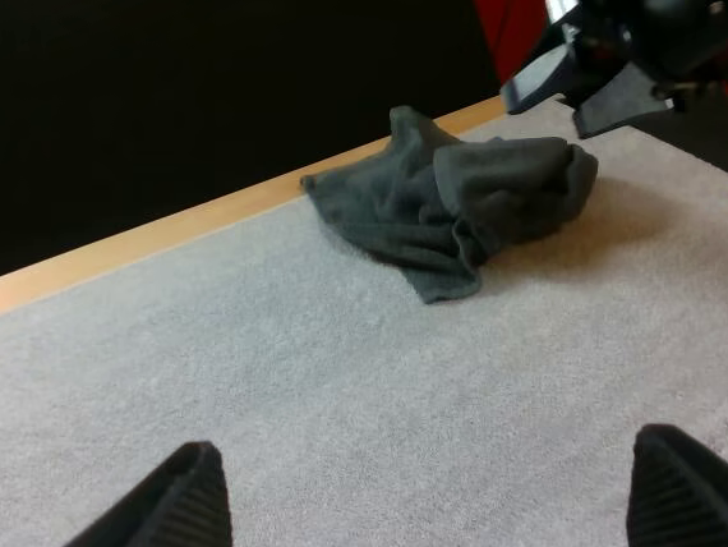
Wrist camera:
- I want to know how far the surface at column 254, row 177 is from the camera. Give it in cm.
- 103.2 cm
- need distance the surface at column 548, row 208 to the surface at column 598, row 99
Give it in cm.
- 19.8 cm
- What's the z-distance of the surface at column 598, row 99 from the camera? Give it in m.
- 0.485 m
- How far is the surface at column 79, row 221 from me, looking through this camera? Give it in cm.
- 95.4 cm
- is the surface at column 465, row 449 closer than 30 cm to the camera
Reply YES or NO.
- NO
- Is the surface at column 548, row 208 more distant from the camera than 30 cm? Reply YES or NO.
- YES
